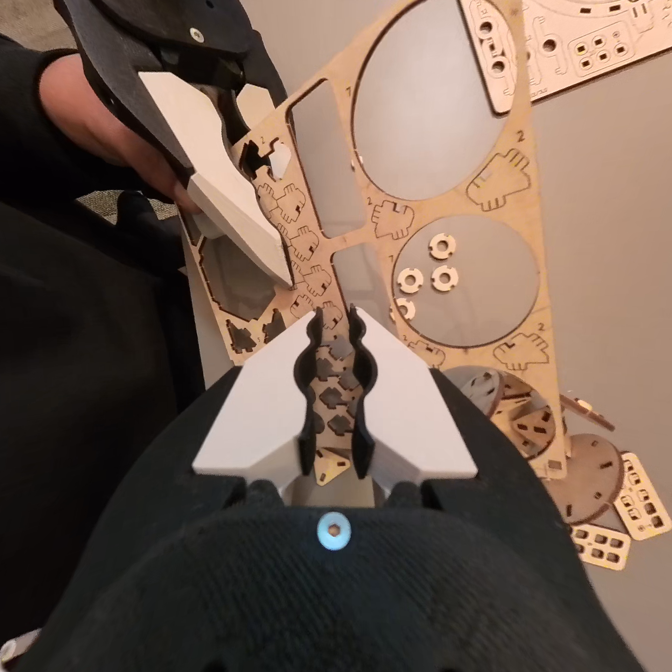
Of pixel (587, 271) and pixel (622, 470), the one in front from the camera's view is pixel (622, 470).
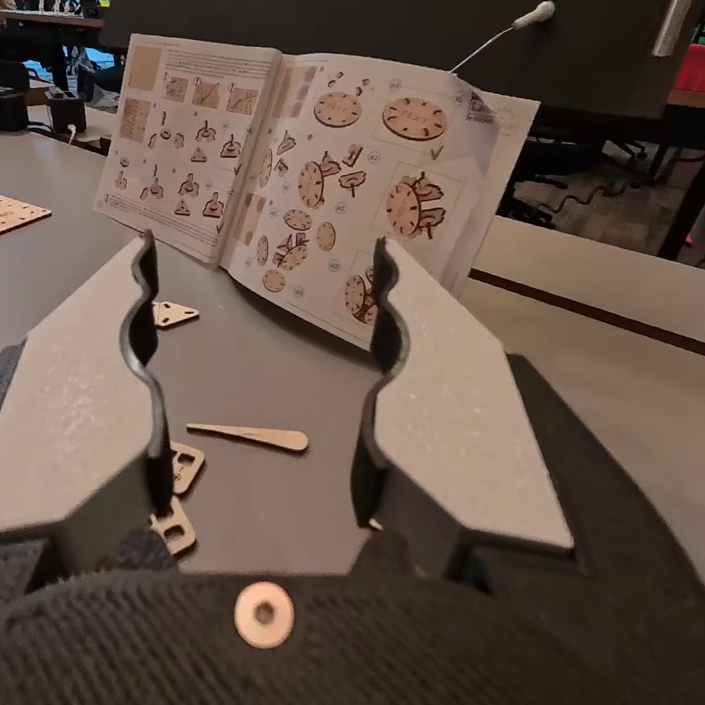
Of pixel (420, 55) and pixel (512, 363), the one in front from the camera's view is pixel (512, 363).
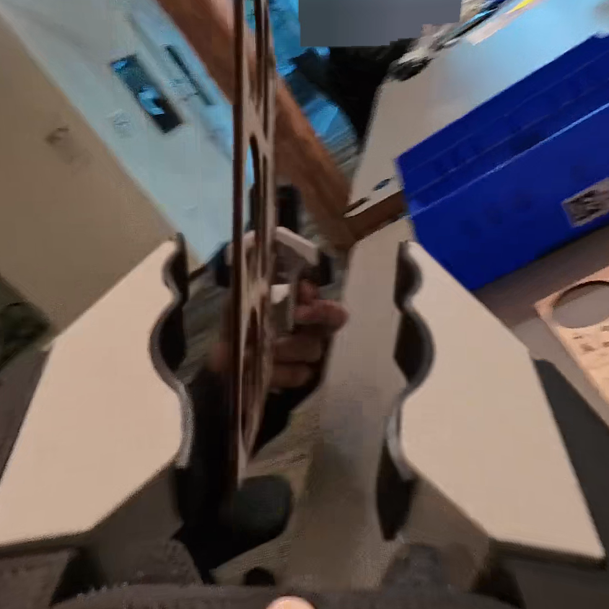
Of pixel (10, 504) and pixel (188, 322), the one in front from the camera's view is pixel (10, 504).
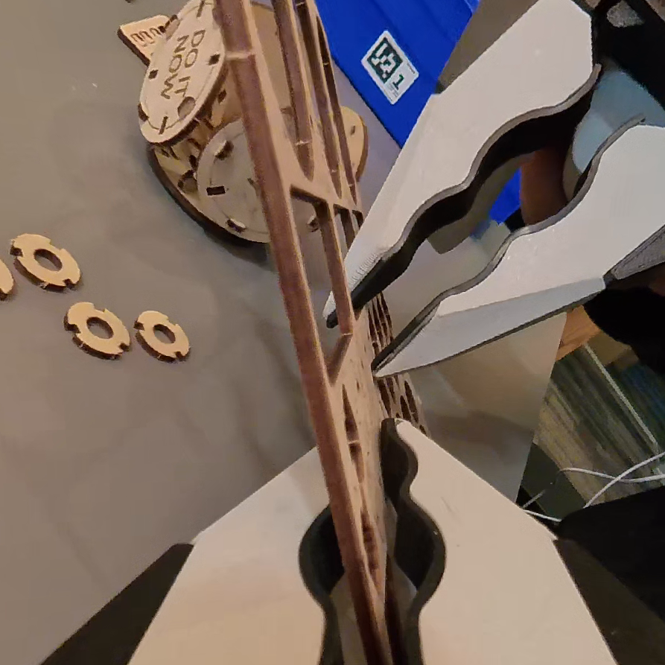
Of pixel (323, 612) and pixel (548, 7), the one in front from the camera's view is pixel (323, 612).
